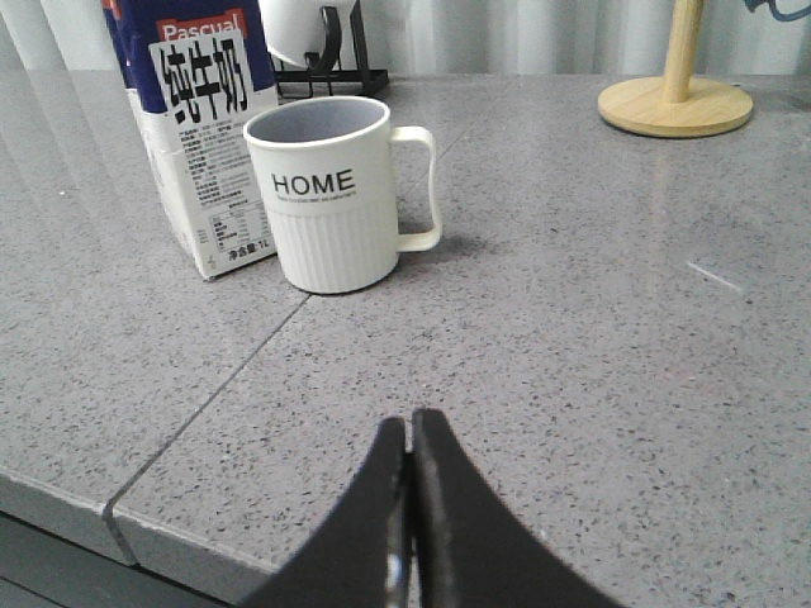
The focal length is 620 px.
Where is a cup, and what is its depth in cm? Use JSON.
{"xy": [319, 151], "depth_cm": 32.2}
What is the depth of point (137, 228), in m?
0.481
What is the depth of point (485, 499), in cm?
8.3
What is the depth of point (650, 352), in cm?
30.7
